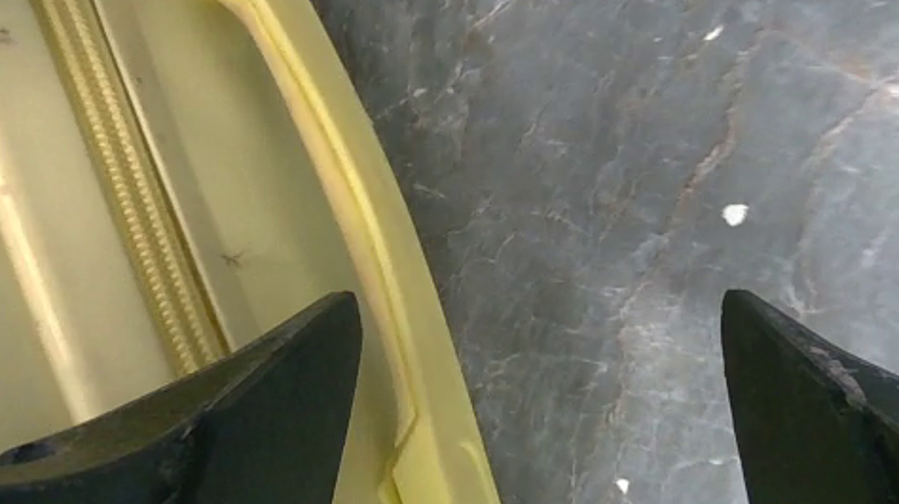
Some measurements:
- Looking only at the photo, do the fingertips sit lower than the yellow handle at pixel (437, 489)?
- No.
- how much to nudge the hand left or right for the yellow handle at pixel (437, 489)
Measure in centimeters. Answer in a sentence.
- The left/right gap between the gripper fingers and the yellow handle at pixel (437, 489) measures 2.4 cm to the left.
